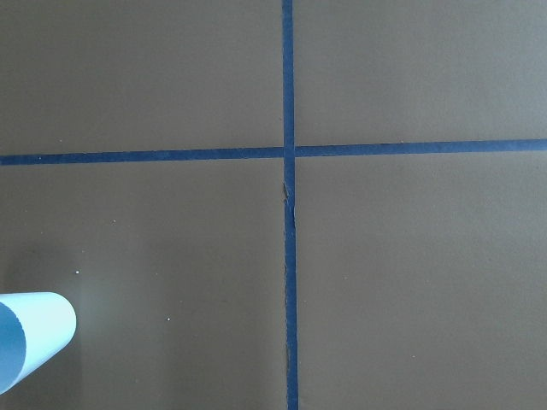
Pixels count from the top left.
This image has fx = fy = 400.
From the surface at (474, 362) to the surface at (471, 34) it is 301 mm.
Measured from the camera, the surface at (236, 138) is 377 mm away.
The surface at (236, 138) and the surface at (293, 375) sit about 227 mm from each other.
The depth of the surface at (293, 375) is 364 mm.
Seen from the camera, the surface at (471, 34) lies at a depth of 366 mm.
